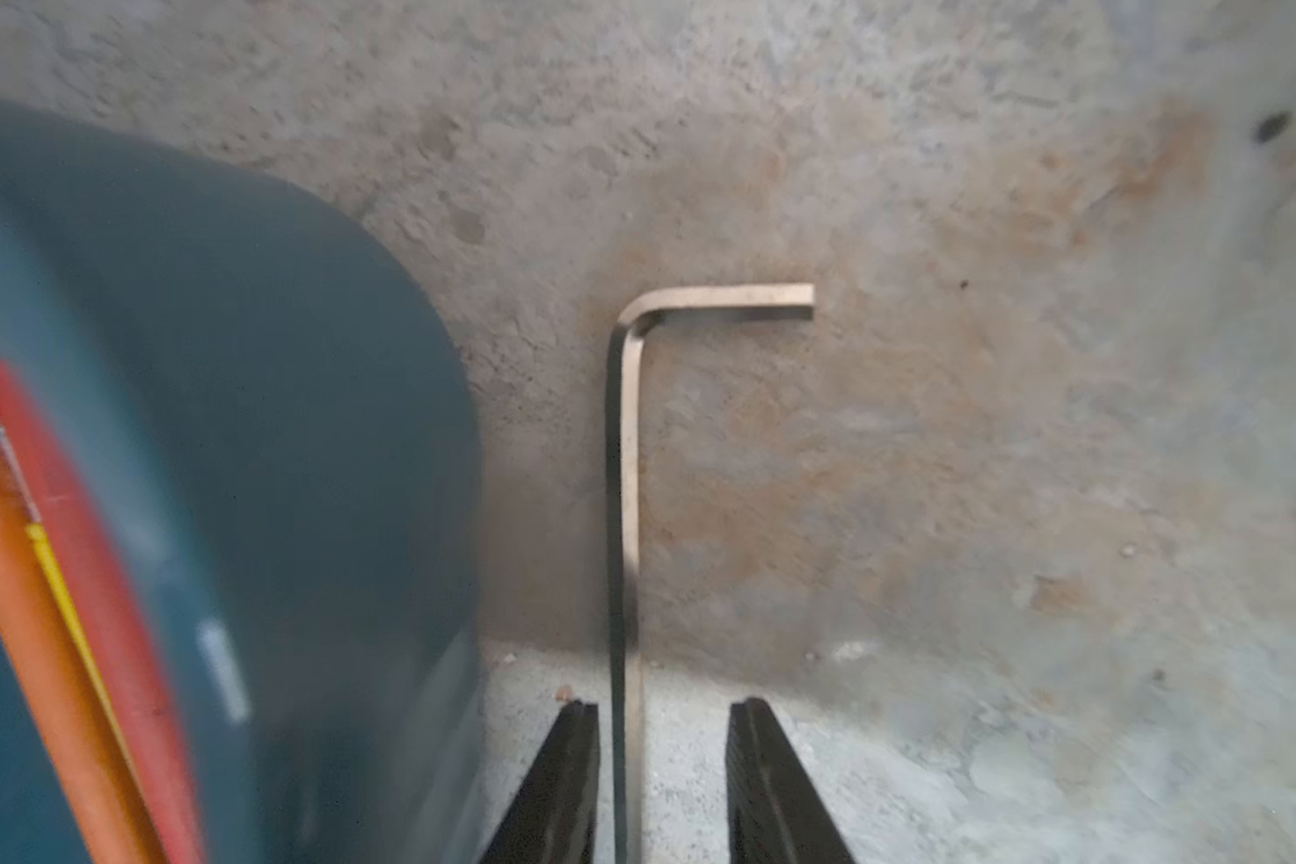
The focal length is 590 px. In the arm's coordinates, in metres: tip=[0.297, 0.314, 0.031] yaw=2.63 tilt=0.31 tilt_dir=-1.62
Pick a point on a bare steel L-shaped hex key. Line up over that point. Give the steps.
Bare steel L-shaped hex key: at (623, 512)
Spot straight below the gripper: (679, 664)
Gap right in the image ≈ -0.009 m
Gap up in the image ≈ 0.027 m
Image right, in the arm's axes = (cos(yaw), sin(yaw)) = (cos(2.63), sin(2.63)) = (-0.872, 0.490)
Image up, in the arm's axes = (-sin(yaw), cos(yaw)) = (-0.490, -0.872)
Move = gap right · image right + gap up · image up = -0.009 · (-0.872, 0.490) + 0.027 · (-0.490, -0.872) = (-0.005, -0.028) m
Target = tip + move = (0.297, 0.314) + (-0.005, -0.028) = (0.292, 0.286) m
Length of the move = √((-0.005)² + (-0.028)²) = 0.028 m
Lined up before the move (within 0.02 m)? 0.028 ≥ 0.02, so no
